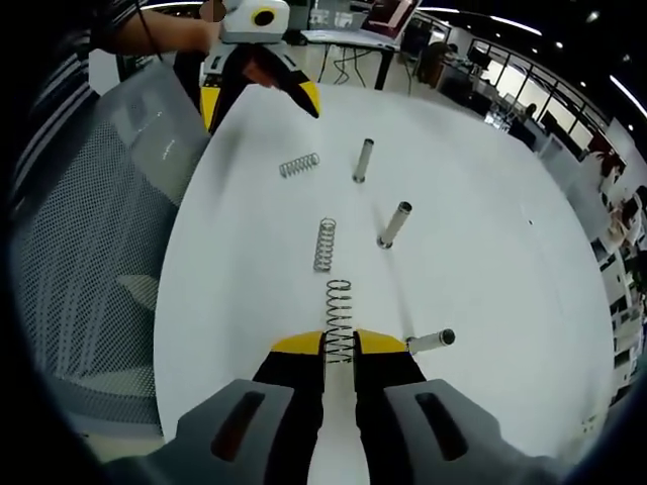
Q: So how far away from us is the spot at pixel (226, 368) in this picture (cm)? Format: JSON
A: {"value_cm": 13.0}
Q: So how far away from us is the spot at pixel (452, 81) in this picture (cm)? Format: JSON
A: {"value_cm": 319.0}
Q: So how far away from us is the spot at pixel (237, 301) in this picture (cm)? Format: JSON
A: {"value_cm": 16.2}
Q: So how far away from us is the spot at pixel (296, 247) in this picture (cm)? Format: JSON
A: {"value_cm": 19.9}
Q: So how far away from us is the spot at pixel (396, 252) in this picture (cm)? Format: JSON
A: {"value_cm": 21.1}
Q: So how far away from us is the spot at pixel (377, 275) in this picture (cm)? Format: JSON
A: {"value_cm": 19.4}
